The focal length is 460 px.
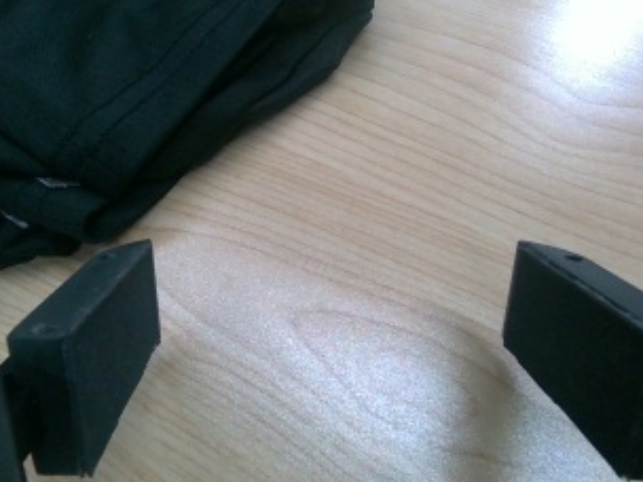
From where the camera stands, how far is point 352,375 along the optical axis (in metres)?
0.105

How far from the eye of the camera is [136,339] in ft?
0.262

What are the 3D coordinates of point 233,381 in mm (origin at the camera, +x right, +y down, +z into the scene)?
(-20, 32, 103)

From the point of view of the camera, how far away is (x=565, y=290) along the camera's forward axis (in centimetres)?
7.8

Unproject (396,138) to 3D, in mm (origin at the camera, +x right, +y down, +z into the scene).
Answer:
(24, -33, 148)

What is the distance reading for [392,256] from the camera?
123mm

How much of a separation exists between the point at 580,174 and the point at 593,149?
0.044 ft

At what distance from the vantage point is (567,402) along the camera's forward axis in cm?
7.9

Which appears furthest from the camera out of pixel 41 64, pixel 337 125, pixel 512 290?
pixel 337 125

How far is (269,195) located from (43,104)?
0.205 ft

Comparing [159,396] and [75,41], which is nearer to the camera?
[159,396]

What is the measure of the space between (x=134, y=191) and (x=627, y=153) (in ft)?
0.493

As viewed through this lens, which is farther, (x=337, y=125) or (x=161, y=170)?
(x=337, y=125)

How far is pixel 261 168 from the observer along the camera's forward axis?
13.8 cm

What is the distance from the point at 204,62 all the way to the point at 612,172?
0.126m

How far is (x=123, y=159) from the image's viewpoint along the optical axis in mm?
113

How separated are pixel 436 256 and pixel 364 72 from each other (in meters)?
0.079

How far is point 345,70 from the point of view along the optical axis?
16.6 centimetres

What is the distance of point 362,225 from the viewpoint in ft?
0.422

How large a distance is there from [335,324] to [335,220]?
0.031m

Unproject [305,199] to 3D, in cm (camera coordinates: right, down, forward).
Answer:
(-0.5, -1.2, 13.3)

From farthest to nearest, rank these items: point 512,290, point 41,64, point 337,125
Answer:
point 337,125, point 41,64, point 512,290

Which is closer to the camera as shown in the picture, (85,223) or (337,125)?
(85,223)
